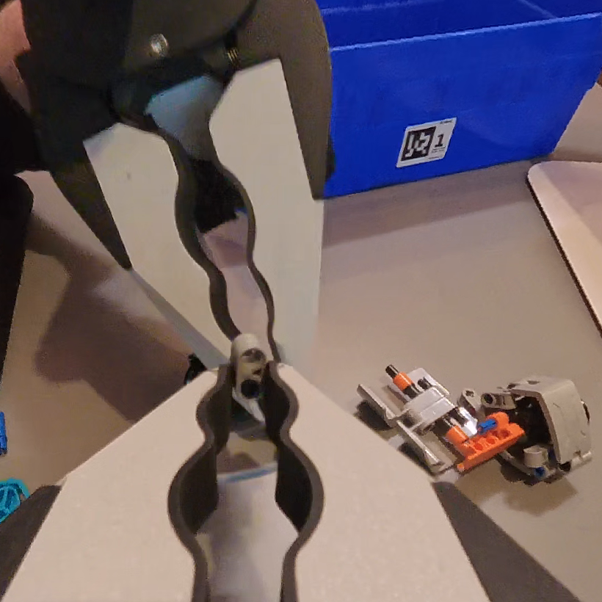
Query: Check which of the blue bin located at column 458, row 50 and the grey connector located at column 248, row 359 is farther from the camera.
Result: The blue bin
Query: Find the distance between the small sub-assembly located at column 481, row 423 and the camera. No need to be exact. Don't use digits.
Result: Two hundred seventy-two millimetres
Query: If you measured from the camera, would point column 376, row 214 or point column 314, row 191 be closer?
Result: Point column 314, row 191
